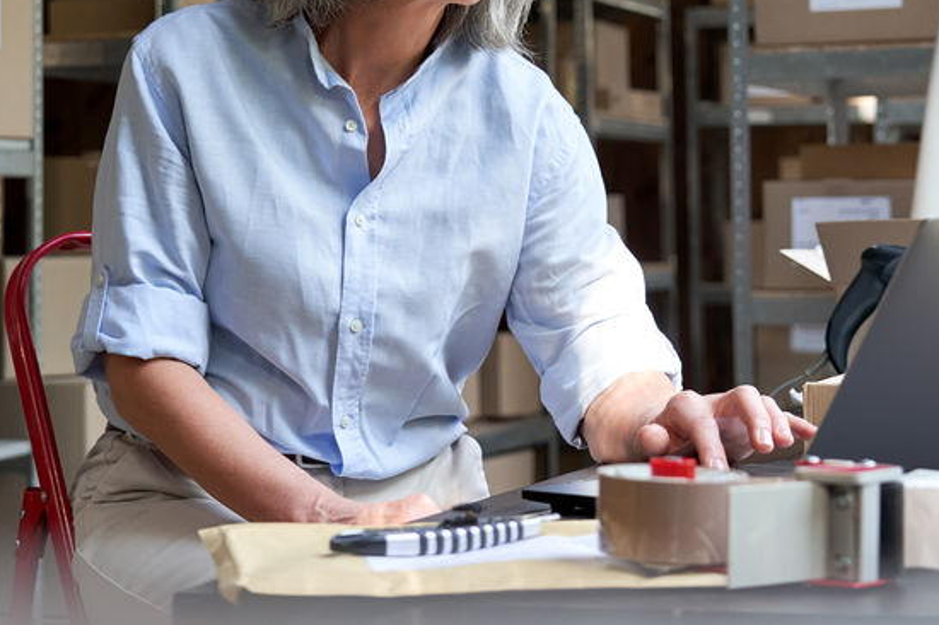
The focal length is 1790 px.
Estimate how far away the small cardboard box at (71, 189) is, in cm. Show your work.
Opposite edges: (70, 155), (70, 232)
Real size parallel to the image plane ~ 18.4 cm
Size in pixels = 232 - 155 = 77 px
Distance from the camera = focal length * real size / size in pixels = 1790 * 18.4 / 77 = 427.7 cm
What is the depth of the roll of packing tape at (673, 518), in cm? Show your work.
Opposite edges: (597, 479), (751, 479)
Real size parallel to the image plane ~ 6.2 cm
Size in pixels = 751 - 597 = 154 px
Distance from the camera = focal length * real size / size in pixels = 1790 * 6.2 / 154 = 72.1 cm
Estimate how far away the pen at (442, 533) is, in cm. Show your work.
Opposite edges: (329, 542), (556, 519)
Real size parallel to the image plane ~ 10.0 cm
Size in pixels = sqrt((556 - 329)**2 + (542 - 519)**2) = 228 px
Distance from the camera = focal length * real size / size in pixels = 1790 * 10.0 / 228 = 78.5 cm
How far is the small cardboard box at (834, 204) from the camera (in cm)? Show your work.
Opposite edges: (760, 215), (909, 215)
Real size parallel to the image plane ~ 31.3 cm
Size in pixels = 909 - 760 = 149 px
Distance from the camera = focal length * real size / size in pixels = 1790 * 31.3 / 149 = 376.0 cm
